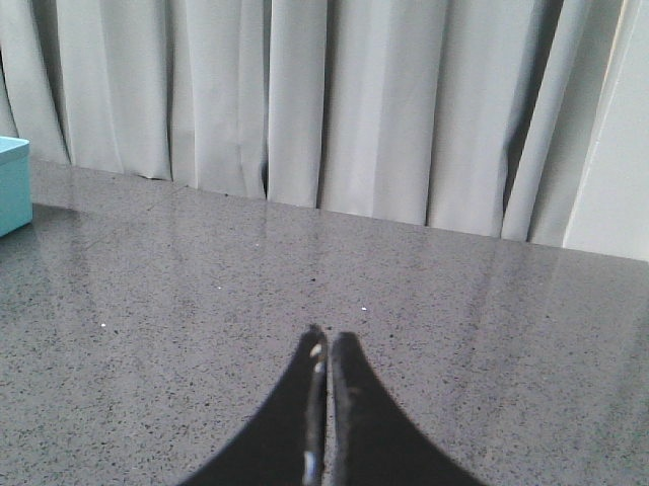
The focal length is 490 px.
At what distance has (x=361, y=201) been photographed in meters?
0.75

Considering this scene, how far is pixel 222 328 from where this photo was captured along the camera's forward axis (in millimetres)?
469

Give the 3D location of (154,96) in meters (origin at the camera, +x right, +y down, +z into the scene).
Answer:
(-0.263, -0.206, 0.757)

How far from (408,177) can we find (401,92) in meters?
0.12

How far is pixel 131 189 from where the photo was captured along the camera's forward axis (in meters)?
0.77

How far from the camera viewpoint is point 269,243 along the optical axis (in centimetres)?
64.1

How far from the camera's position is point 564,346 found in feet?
1.60

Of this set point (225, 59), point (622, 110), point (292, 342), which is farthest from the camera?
point (225, 59)

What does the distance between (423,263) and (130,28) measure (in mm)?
529

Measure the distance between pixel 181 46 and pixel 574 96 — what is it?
21.54 inches

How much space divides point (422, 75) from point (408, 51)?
0.04m

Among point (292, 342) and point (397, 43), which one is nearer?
point (292, 342)

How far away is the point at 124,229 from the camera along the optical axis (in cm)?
64.2

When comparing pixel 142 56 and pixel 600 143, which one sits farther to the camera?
pixel 142 56

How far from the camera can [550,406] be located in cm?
40.9

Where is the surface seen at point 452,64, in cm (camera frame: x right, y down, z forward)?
(16.3, -22.0, 65.3)

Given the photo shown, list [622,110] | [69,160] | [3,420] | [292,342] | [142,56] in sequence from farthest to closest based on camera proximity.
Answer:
[69,160] → [142,56] → [622,110] → [292,342] → [3,420]

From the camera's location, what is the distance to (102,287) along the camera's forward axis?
0.52 m

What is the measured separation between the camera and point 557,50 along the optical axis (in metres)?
0.61

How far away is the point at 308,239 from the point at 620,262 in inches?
16.42

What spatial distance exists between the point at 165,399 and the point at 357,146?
45.8cm

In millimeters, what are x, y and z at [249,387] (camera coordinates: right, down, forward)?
(-63, 125, 400)

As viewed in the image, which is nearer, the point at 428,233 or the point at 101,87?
the point at 428,233
